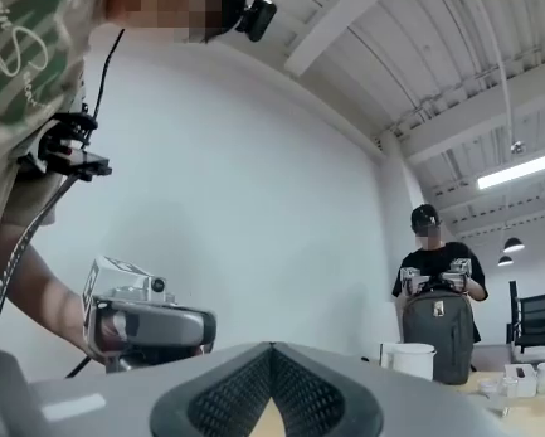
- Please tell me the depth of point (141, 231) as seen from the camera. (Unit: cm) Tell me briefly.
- Relative to the camera, point (141, 231) sits at a depth of 59.9 cm.
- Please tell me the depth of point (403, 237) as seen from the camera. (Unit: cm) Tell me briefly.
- Relative to the camera, point (403, 237) sits at a depth of 149.4 cm.
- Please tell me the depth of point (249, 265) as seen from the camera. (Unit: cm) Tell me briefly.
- Relative to the camera, point (249, 265) sits at a depth of 78.2 cm.
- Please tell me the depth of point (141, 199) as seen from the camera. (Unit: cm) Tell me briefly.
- Relative to the camera, point (141, 199) sits at a depth of 63.5 cm.
